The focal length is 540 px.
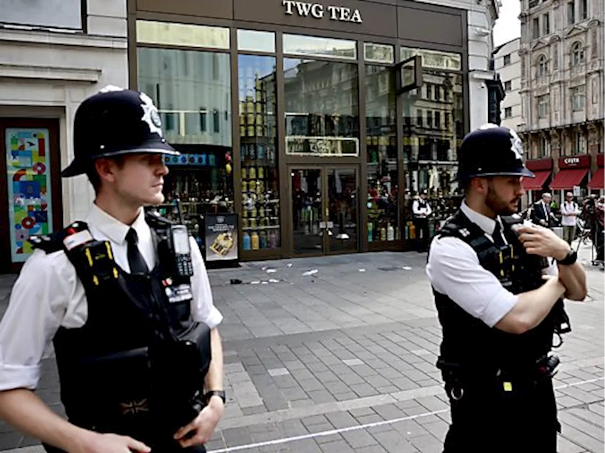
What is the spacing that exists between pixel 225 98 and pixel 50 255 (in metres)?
11.7

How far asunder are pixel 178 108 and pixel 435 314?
784cm

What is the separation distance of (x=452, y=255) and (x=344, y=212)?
12010 millimetres

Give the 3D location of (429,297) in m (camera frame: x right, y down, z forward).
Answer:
(2.06, 1.16, 8.73)

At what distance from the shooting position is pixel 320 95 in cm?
1389

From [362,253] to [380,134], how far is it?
3.28 meters

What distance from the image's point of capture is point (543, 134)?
147 ft

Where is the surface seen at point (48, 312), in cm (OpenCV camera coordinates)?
(-73, 25, 154)

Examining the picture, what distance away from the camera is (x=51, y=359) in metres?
5.34

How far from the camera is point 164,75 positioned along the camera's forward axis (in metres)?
12.2

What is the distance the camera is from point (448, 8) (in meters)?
14.9

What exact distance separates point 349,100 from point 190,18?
4.57 meters

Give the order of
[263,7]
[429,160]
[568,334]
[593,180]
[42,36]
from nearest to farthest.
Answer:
[568,334] < [42,36] < [263,7] < [429,160] < [593,180]

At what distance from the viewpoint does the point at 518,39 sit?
52.0 metres

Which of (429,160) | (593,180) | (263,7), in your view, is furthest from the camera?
(593,180)

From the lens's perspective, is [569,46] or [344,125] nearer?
[344,125]

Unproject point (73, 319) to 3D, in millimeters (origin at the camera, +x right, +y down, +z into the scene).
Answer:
(-663, 270, 1558)

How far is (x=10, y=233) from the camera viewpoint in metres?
11.0

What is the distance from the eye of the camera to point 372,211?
14477 millimetres

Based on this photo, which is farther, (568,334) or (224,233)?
(224,233)

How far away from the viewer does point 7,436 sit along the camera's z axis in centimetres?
393

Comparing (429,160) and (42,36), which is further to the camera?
(429,160)

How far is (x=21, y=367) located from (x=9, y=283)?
9.70 metres
